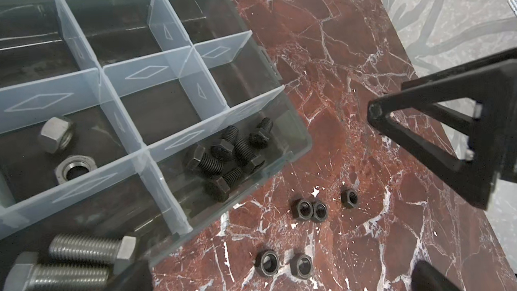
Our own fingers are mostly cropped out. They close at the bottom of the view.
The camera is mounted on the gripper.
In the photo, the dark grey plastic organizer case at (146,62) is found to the left of the gripper.
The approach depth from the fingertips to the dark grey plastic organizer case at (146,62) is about 14.8 cm.
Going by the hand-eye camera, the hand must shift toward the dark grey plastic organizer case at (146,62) up.
